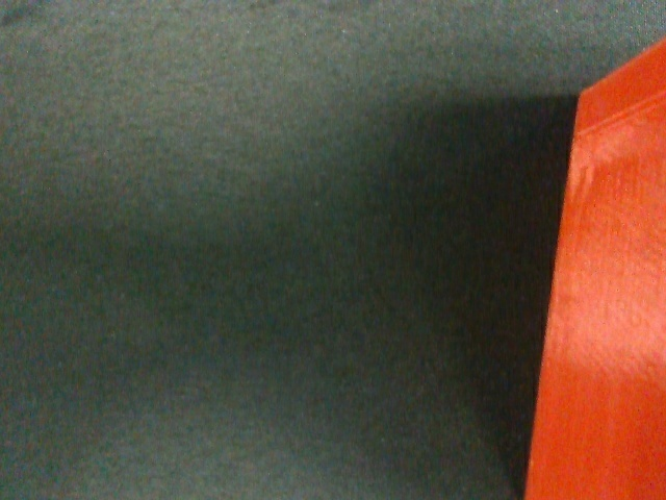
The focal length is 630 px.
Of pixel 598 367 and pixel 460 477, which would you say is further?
pixel 460 477

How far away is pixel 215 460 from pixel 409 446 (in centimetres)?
4.7

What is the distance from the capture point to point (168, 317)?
0.502ft

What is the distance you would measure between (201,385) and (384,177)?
67 millimetres

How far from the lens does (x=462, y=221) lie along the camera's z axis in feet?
0.495

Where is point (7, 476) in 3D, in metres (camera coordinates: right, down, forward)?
(-0.079, 0.055, 0.154)

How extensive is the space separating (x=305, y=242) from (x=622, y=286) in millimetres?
71

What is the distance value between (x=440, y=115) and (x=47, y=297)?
4.09 inches

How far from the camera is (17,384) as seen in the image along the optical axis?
154mm

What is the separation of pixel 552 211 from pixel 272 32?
79 millimetres

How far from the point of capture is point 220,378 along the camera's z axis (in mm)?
153

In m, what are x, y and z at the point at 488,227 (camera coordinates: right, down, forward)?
(0.037, -0.006, 0.151)

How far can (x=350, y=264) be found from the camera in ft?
0.498

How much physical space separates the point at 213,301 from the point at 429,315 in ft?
0.170

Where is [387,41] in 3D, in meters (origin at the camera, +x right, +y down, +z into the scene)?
(0.013, -0.050, 0.151)

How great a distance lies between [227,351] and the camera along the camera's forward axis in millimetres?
153

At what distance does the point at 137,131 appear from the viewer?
153 millimetres

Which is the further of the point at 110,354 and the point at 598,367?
the point at 110,354

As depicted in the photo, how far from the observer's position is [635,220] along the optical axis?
11.1 cm

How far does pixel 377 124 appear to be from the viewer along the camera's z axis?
5.95 inches
